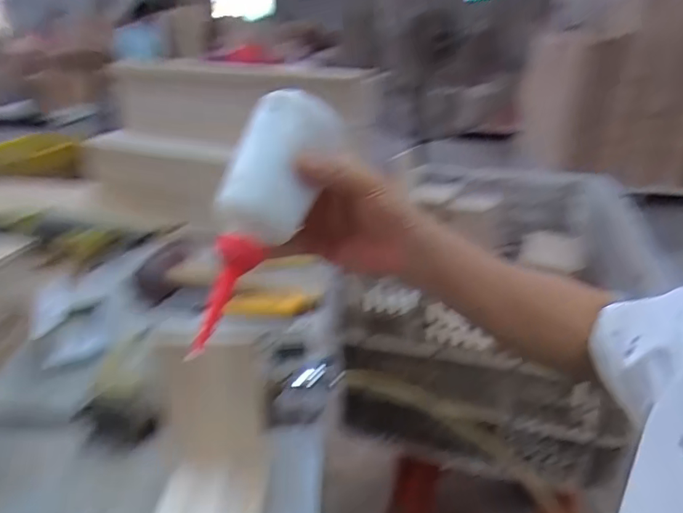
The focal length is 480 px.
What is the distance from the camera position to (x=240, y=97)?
87.0 centimetres

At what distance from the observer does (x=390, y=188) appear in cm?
32.7

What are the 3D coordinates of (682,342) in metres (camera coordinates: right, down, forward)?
(0.198, 0.050, 0.276)

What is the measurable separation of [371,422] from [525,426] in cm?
22.9

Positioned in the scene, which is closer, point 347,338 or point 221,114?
point 347,338

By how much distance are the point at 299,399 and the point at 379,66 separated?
1.167 meters

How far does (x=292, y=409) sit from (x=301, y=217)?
0.931 ft

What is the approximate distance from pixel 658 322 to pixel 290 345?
1.304 ft

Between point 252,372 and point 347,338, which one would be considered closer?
point 252,372

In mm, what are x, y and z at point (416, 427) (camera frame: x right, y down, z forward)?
(117, 269, 749)

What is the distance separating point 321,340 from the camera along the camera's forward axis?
639mm

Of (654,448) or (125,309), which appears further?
(125,309)

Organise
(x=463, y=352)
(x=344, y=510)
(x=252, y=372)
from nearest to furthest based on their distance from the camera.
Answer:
(x=252, y=372) → (x=463, y=352) → (x=344, y=510)

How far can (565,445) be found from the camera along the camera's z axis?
2.148ft

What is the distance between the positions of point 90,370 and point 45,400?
0.055 metres

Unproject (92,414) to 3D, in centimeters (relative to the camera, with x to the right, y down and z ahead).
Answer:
(-24.1, 15.3, 46.1)

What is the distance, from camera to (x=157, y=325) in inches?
25.91

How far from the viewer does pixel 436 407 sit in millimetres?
657

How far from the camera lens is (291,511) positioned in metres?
0.423

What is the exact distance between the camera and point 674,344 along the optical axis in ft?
0.922

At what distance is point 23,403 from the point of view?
1.783ft

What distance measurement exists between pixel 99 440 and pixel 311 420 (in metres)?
0.214

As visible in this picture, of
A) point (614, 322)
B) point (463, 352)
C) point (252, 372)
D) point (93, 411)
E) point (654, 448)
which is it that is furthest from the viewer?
point (463, 352)
